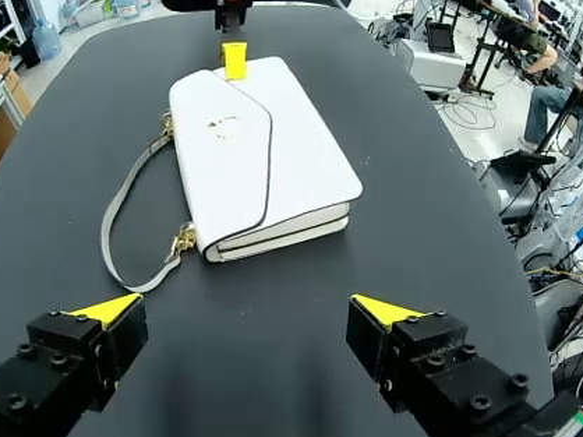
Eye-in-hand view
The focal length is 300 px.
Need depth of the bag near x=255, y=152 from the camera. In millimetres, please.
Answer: 244 mm
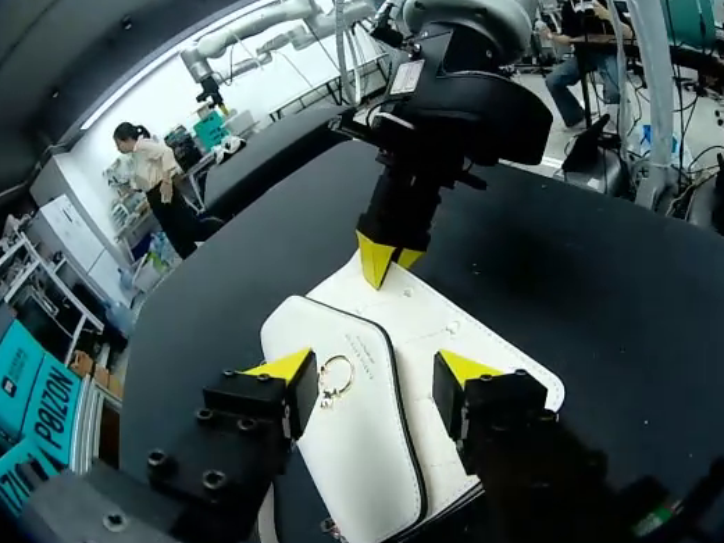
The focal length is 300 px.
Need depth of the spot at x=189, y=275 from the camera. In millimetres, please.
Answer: 561 mm
